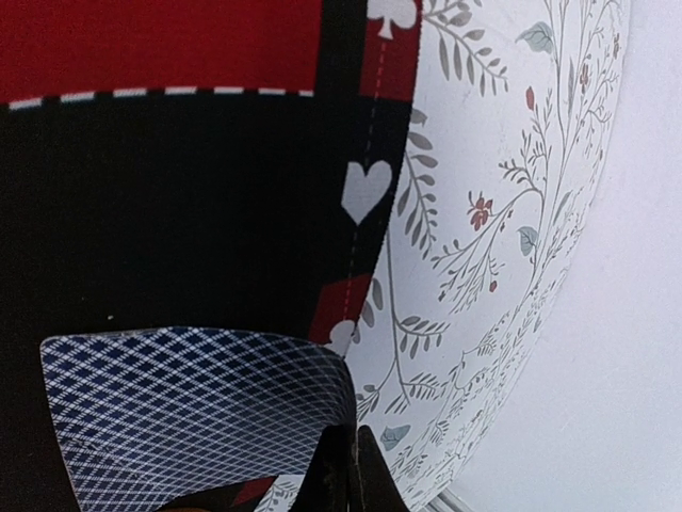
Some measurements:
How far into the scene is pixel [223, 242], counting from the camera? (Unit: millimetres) Its depth is about 62 millimetres.
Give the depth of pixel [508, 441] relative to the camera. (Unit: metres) Maybe 0.335 metres.
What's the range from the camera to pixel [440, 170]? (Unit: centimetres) It's roughly 9.5 centimetres from the lens.
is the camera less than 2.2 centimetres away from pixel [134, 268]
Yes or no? No.
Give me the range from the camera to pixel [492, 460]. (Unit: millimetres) It's roughly 354 millimetres from the lens.
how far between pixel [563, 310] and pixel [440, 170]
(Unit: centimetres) About 25.3 centimetres.
